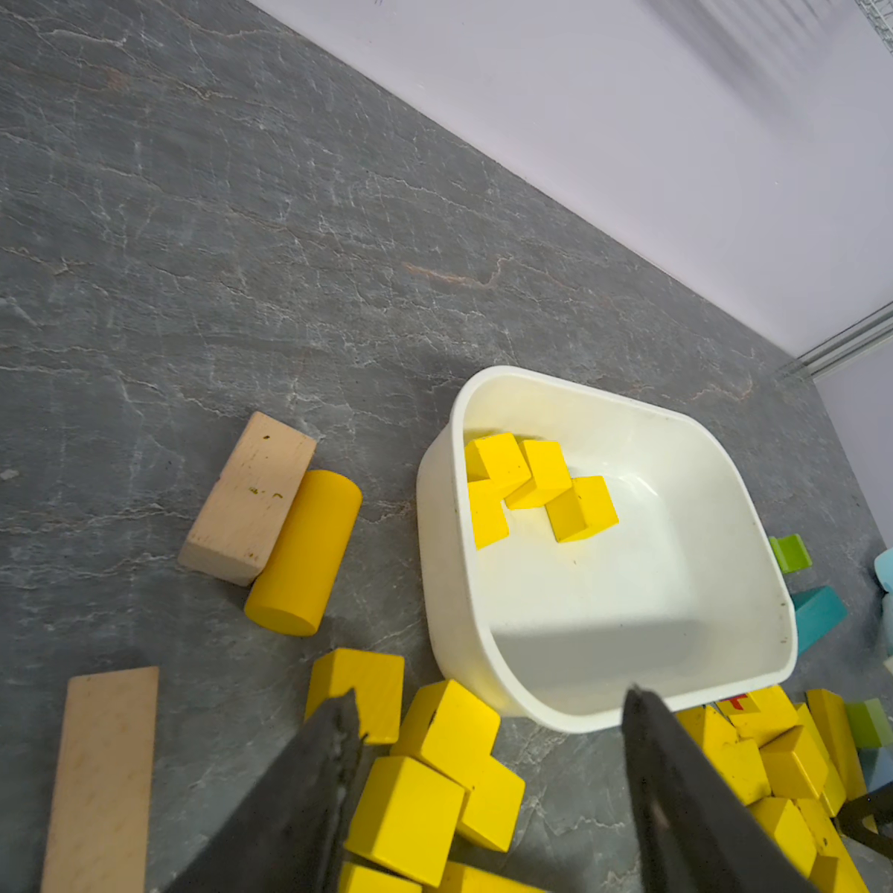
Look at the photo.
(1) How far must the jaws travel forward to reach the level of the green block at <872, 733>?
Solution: Around 18.6 cm
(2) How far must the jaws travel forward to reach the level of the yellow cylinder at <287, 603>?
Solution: Around 8.3 cm
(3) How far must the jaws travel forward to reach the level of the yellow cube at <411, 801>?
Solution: Around 4.7 cm
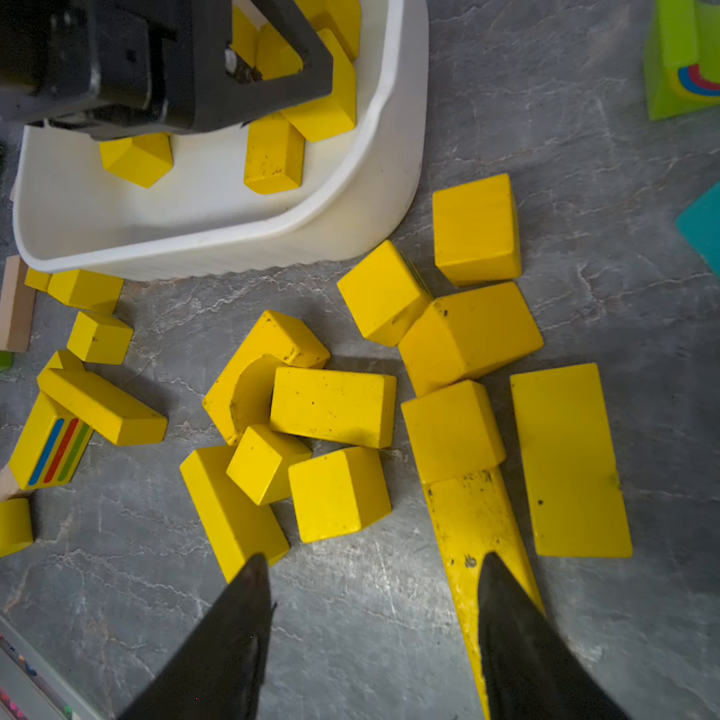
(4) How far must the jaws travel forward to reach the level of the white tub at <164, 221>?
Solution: Around 21.9 cm
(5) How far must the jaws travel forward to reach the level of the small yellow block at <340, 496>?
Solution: Around 5.8 cm
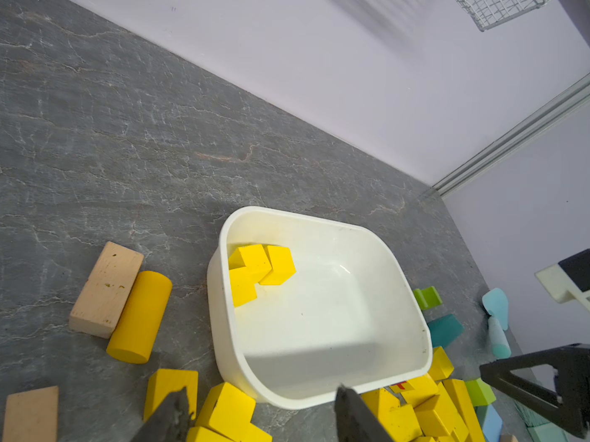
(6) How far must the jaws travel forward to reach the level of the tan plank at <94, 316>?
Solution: Around 8.9 cm
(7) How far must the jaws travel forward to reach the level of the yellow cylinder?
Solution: Around 8.9 cm
